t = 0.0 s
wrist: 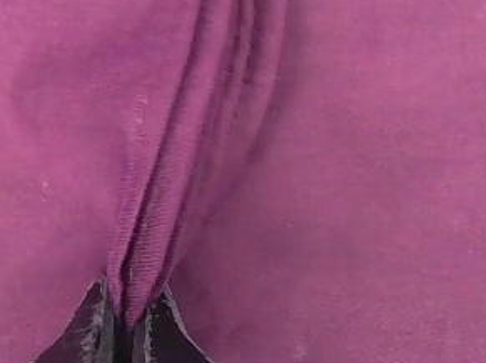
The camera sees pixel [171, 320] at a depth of 11.4 centimetres.
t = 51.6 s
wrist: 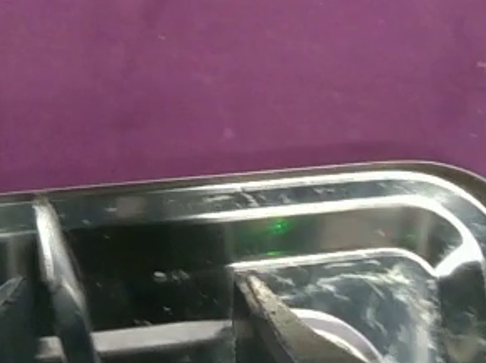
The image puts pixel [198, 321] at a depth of 15.4 centimetres.
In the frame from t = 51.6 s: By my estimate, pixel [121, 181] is 15.0 centimetres from the camera.
